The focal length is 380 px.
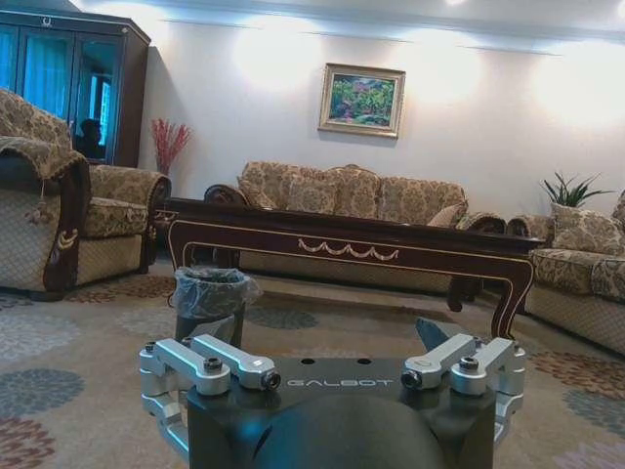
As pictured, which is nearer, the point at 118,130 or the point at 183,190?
the point at 118,130

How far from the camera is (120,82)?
347.1cm

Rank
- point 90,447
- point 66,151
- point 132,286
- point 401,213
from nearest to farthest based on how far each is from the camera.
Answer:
1. point 90,447
2. point 66,151
3. point 132,286
4. point 401,213

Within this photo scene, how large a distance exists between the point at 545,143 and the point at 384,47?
71.64 inches

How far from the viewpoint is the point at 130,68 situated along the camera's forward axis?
11.657ft

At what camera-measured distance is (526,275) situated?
66.64 inches

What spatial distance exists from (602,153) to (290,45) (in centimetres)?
320.0

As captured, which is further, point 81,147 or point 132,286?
point 81,147

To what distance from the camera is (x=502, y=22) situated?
3.60 metres

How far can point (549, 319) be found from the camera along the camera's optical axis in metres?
2.20

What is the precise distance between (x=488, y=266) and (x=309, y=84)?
2.76 meters

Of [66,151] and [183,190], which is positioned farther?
[183,190]

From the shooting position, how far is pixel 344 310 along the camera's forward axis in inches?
84.04

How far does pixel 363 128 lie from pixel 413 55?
857 mm

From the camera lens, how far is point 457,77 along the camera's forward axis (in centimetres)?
369.7

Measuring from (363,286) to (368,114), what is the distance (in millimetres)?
1787

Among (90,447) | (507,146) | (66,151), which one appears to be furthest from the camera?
(507,146)

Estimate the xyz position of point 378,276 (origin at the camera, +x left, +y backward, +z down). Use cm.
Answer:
(-53.0, -287.1, 29.3)

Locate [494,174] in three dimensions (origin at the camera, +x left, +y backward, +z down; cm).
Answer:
(-182.4, -371.4, -61.1)

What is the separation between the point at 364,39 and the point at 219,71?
147.4 centimetres

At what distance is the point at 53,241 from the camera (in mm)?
1618

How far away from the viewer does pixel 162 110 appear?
386.5 centimetres

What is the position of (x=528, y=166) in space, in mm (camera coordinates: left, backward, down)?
(-2149, -3692, -685)
